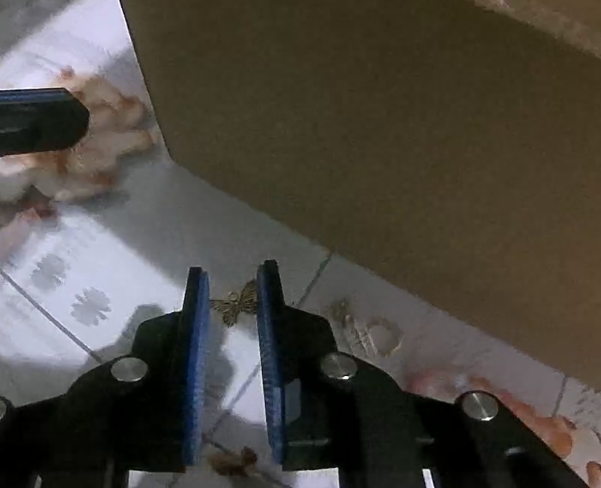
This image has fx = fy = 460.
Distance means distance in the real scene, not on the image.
**Question:** How far is it from the spot at pixel x=357, y=392 over to the spot at pixel x=277, y=245? Roughly is fine.
**Answer:** 95 mm

**Question:** what is distance between the spot at pixel x=442, y=232 and the spot at pixel x=476, y=223
Roughly is fine.
**Answer:** 12 mm

**Question:** between the spot at pixel x=357, y=392 and the spot at pixel x=103, y=286 which is further from camera
**Answer:** The spot at pixel x=103, y=286

**Question:** Okay, the spot at pixel x=277, y=245 versus the spot at pixel x=442, y=232: which one's closer to the camera?
**Answer:** The spot at pixel x=442, y=232

**Question:** am i right that the spot at pixel x=231, y=453 is further from camera than the spot at pixel x=400, y=36
Write 1 for yes and 0 for no.
**Answer:** 1

